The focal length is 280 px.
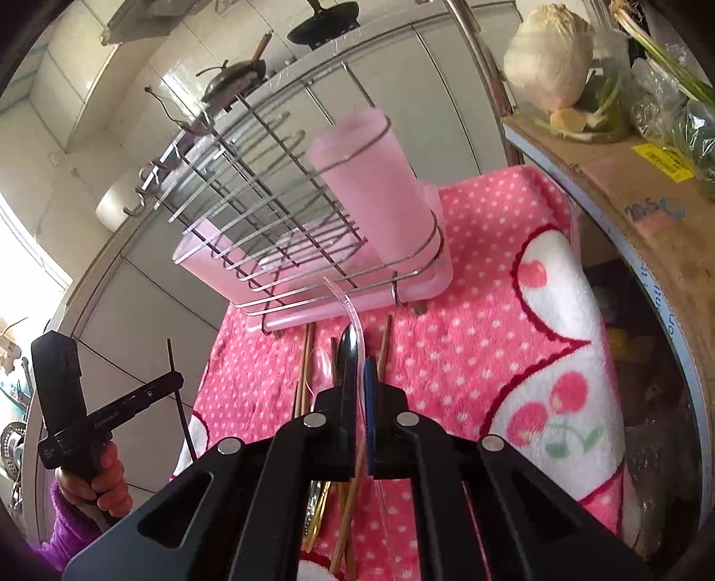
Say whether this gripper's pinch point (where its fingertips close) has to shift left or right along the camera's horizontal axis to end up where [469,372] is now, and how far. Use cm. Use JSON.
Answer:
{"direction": "right", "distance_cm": 8.5}

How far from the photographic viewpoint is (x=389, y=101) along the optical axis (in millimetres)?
718

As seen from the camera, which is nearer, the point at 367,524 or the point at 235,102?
the point at 367,524

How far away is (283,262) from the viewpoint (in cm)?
35.0

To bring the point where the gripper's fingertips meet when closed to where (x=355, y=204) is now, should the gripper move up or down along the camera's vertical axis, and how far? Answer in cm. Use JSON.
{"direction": "up", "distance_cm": 10.0}

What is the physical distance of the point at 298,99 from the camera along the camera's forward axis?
70.9 cm

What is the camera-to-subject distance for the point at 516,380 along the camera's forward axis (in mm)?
169

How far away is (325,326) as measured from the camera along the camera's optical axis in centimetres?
31.2

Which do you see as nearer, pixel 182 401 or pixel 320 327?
pixel 320 327

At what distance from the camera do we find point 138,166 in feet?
4.221

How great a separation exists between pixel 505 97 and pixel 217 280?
515 mm

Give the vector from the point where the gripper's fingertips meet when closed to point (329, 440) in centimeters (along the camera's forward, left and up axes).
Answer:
(-5.5, 1.0, -0.8)

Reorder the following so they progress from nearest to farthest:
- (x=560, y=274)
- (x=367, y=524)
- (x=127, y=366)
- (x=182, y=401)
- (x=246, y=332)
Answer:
(x=367, y=524) < (x=560, y=274) < (x=246, y=332) < (x=127, y=366) < (x=182, y=401)

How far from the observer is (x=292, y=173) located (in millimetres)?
923

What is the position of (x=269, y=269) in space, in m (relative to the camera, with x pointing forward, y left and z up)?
(0.331, 0.112, 0.032)

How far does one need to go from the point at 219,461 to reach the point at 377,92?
93.9cm

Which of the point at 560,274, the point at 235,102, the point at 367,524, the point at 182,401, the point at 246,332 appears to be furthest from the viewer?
the point at 235,102

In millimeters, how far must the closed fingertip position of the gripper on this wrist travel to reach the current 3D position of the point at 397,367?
113

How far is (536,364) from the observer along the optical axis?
0.166 metres

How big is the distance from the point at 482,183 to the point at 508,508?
1.101ft

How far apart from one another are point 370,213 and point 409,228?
1.26 inches

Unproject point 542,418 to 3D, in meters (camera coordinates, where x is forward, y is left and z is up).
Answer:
(0.145, -0.127, -0.085)

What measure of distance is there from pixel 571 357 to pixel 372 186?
18.5 cm

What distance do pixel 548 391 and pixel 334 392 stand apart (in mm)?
155

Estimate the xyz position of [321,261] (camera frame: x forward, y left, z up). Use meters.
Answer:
(0.321, 0.044, 0.039)

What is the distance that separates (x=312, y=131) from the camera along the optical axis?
80.1cm

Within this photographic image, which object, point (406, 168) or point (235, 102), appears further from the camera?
point (235, 102)
